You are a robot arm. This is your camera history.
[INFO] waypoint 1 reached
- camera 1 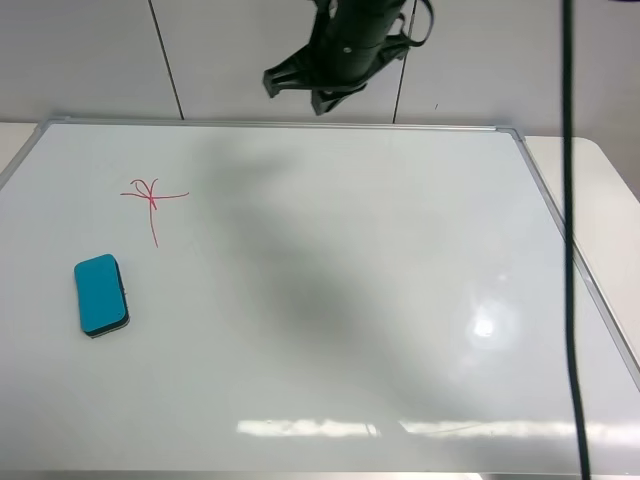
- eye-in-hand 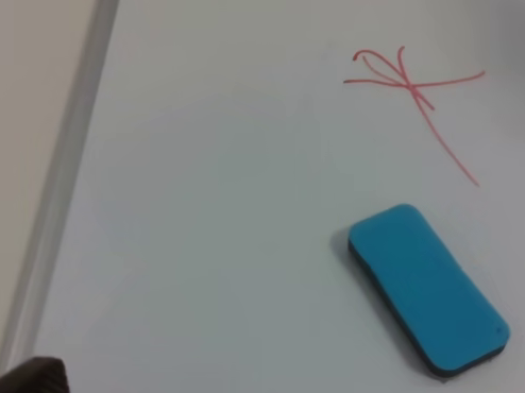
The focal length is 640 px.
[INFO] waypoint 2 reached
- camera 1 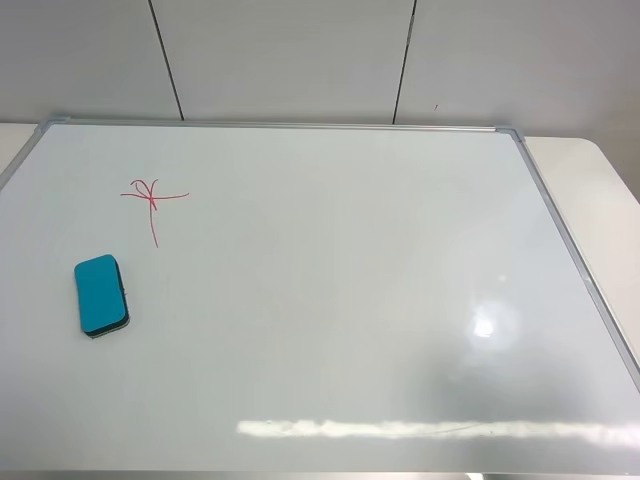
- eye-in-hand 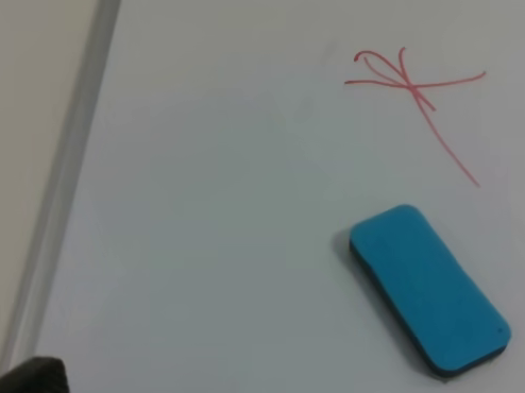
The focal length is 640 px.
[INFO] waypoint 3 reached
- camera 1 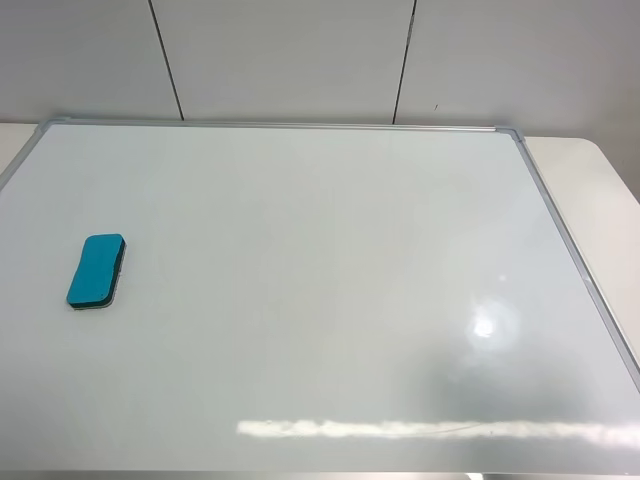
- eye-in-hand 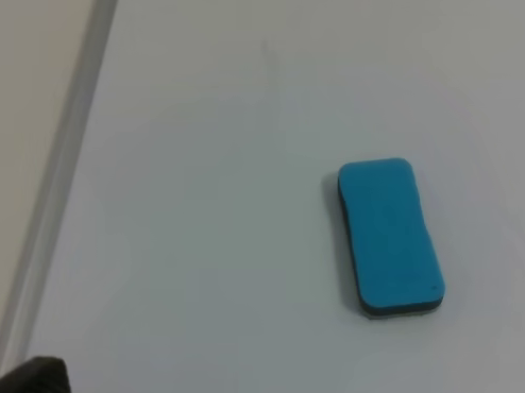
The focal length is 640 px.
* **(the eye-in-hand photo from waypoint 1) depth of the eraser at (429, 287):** 37.0 cm
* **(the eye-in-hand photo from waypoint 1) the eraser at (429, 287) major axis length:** 10.4 cm
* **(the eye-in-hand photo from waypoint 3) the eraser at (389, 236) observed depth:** 38.5 cm
